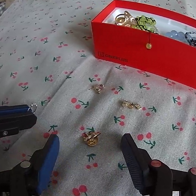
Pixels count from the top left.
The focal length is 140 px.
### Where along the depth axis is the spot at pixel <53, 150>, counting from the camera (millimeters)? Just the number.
96

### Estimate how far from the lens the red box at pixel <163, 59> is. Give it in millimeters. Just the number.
142

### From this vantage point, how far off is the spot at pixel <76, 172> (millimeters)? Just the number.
102

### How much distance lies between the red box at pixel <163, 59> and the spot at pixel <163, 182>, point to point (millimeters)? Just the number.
127

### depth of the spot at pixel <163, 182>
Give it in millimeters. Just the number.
58

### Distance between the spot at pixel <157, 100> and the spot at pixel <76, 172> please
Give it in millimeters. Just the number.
105

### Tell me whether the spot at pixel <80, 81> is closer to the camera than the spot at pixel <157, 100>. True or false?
False

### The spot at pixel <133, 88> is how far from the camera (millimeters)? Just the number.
150

